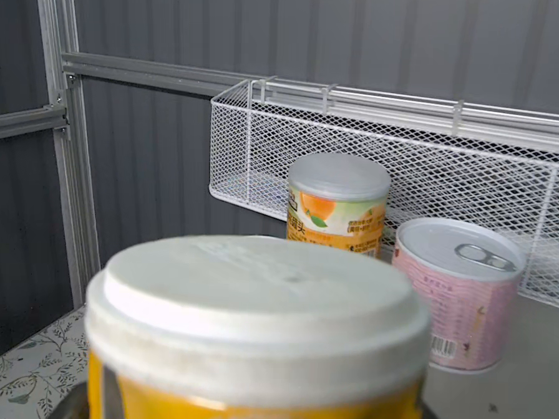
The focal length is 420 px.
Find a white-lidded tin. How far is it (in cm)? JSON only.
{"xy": [462, 265], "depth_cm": 25.2}
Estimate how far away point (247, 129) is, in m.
0.442
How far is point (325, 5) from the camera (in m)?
0.492
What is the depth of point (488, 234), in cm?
28.5
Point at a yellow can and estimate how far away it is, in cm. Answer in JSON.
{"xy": [238, 314], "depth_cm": 5.5}
